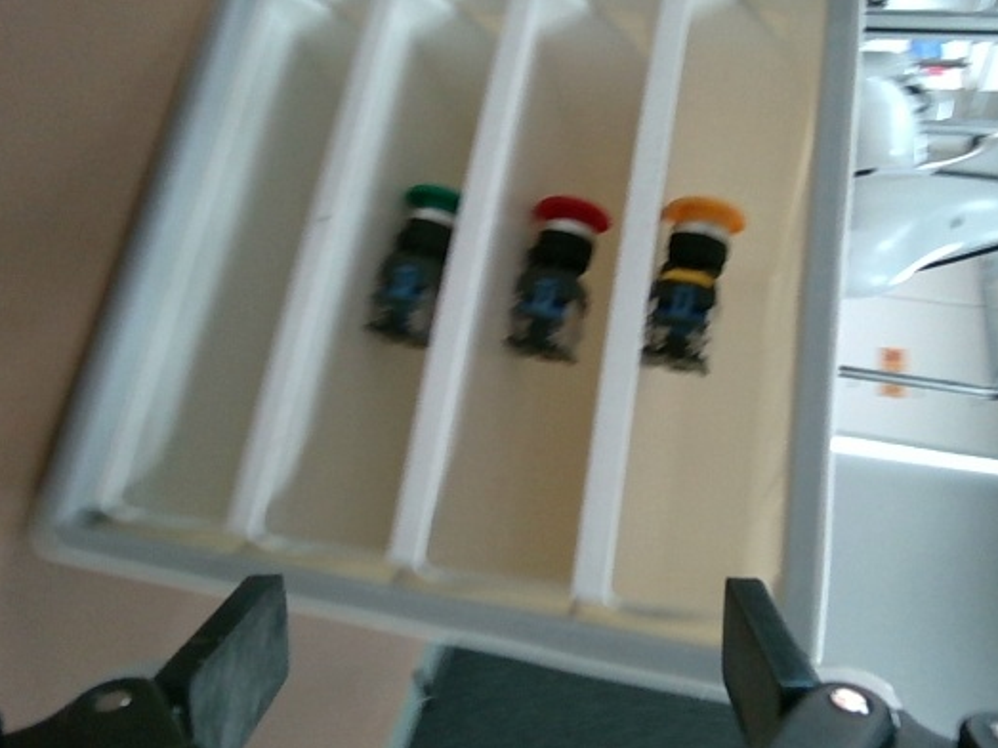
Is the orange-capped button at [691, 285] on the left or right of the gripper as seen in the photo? Right.
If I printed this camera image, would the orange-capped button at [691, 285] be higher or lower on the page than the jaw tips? Higher.
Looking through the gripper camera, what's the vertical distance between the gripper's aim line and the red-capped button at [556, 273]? Up by 77 millimetres.
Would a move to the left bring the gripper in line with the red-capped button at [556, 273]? No.
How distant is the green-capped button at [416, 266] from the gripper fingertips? Approx. 225 millimetres.
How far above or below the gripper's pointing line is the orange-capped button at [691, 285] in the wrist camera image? Up by 72 millimetres.
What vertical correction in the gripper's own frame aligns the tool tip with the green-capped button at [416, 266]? Up by 81 millimetres.
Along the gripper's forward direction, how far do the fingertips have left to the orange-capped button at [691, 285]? Approx. 173 millimetres.
